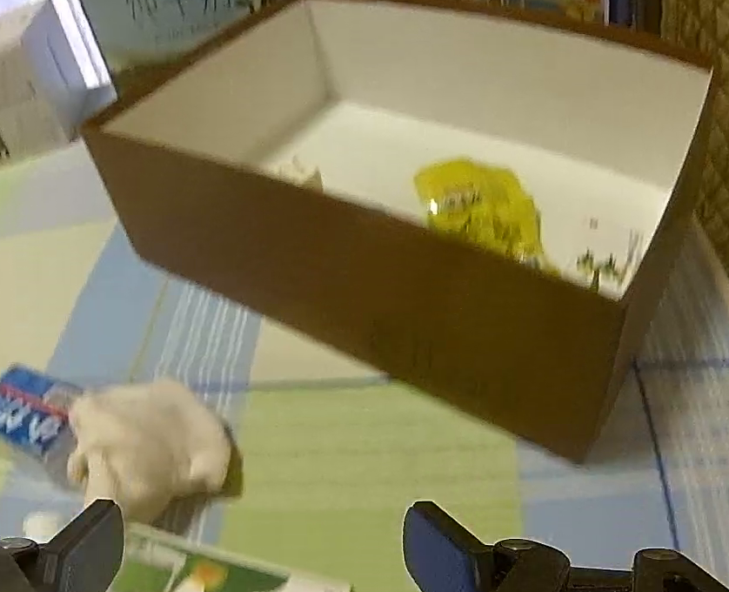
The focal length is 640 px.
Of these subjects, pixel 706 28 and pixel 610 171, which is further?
pixel 706 28

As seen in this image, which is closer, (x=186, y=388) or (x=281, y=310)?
(x=186, y=388)

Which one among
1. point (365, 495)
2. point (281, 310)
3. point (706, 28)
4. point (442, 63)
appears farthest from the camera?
point (706, 28)

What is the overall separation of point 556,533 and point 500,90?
32.8cm

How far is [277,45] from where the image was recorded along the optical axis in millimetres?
510

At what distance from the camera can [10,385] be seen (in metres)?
0.35

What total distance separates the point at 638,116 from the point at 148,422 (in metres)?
0.37

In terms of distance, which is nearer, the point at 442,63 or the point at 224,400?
the point at 224,400

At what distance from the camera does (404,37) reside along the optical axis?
0.49 metres

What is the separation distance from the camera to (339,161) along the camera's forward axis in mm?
516

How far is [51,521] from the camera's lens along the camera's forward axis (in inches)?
11.16

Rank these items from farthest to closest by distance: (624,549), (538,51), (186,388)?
(538,51) > (186,388) > (624,549)

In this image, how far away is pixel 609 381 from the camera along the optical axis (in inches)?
10.03

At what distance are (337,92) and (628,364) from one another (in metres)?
0.38

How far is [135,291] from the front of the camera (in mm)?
440

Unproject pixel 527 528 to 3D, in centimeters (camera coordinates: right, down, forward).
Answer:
(7.9, 10.7, 28.6)

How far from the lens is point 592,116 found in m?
0.44

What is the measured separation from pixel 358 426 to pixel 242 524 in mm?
81

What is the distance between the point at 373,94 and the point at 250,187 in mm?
277

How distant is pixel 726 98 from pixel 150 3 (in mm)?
586

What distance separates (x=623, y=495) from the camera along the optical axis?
291 millimetres

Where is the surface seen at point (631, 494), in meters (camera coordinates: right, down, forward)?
(0.134, 0.093, 0.291)

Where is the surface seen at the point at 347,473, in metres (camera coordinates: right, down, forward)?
(-0.007, 0.089, 0.320)
